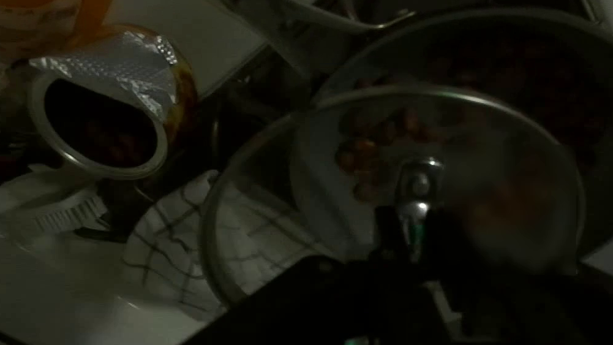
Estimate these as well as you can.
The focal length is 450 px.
farther from lens, the spot at pixel column 174, row 121 or the spot at pixel column 163, row 220:
The spot at pixel column 163, row 220
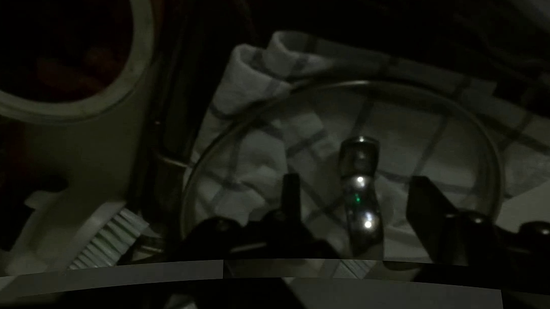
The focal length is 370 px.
farther from lens, the lid at column 325, row 169 or the brush at column 110, row 240:
The brush
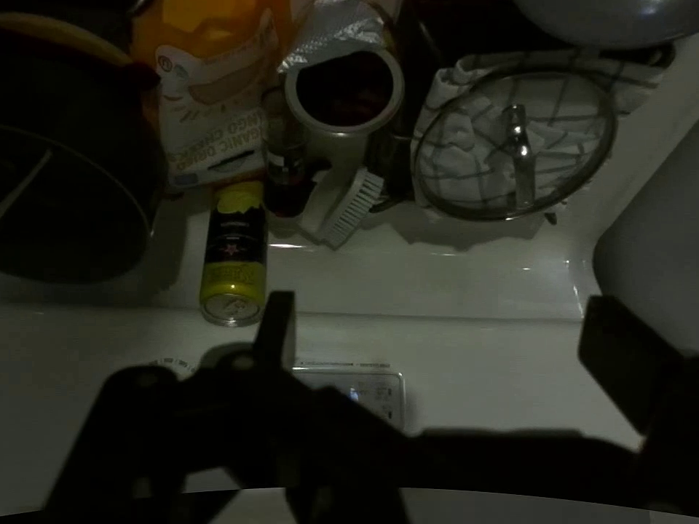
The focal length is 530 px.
farther from lens, the brush at column 349, row 207 or the opened tin at column 342, row 131:
The brush
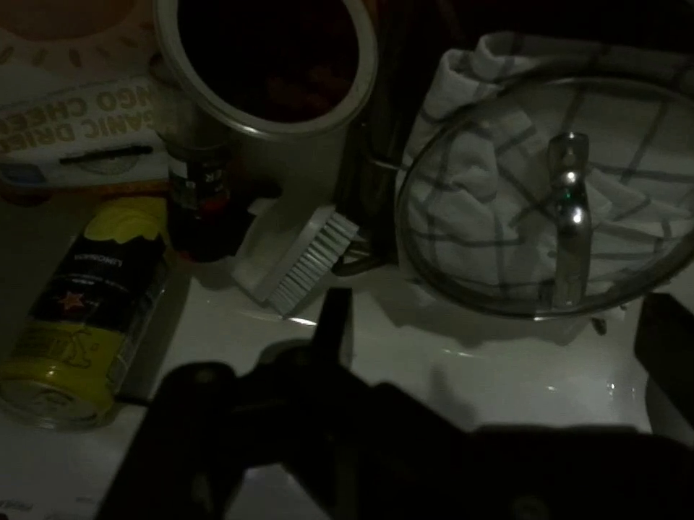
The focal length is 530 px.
farther from lens, the spot at pixel column 592, row 167 or the spot at pixel column 347, row 261:
The spot at pixel column 347, row 261
